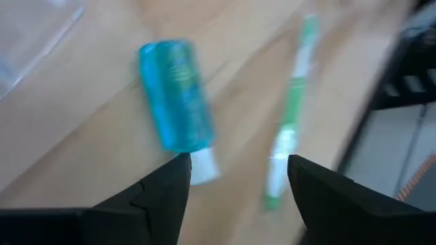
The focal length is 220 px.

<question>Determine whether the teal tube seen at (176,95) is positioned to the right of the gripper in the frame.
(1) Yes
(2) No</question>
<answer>2</answer>
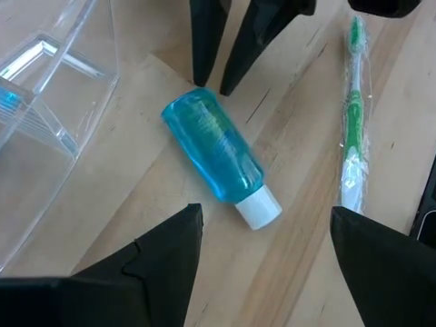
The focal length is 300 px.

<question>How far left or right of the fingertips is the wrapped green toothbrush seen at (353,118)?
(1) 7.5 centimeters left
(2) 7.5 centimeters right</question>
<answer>2</answer>
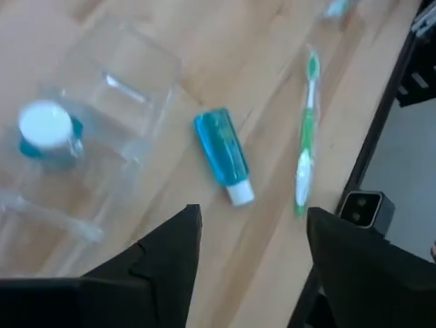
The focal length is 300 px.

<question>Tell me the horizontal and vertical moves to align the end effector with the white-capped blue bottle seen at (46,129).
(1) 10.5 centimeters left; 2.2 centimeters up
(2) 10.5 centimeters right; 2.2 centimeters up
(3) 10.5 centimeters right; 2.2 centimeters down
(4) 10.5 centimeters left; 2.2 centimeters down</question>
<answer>1</answer>
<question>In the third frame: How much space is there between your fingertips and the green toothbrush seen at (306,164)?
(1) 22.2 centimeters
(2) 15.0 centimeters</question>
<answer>1</answer>
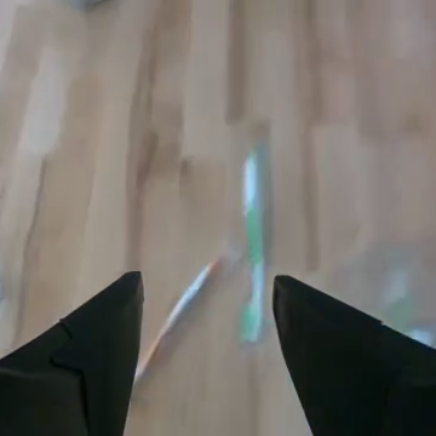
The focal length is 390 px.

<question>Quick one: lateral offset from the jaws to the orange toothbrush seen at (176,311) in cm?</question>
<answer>0.8 centimeters left</answer>
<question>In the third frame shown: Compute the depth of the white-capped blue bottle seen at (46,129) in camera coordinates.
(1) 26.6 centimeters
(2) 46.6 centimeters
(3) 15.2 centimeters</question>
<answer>3</answer>
